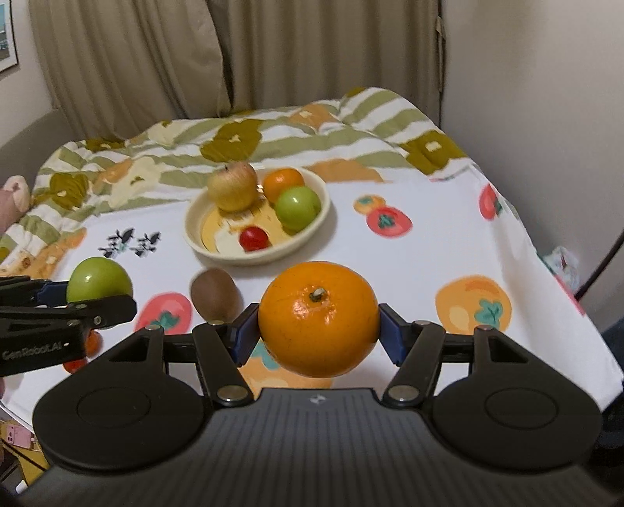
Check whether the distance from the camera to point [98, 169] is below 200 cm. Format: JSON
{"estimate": true}

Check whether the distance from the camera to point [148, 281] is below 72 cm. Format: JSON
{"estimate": true}

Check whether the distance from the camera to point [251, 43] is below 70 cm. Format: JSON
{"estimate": false}

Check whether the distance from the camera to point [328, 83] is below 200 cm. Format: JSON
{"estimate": true}

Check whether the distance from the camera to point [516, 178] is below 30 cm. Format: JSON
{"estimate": false}

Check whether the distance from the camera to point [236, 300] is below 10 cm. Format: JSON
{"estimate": false}

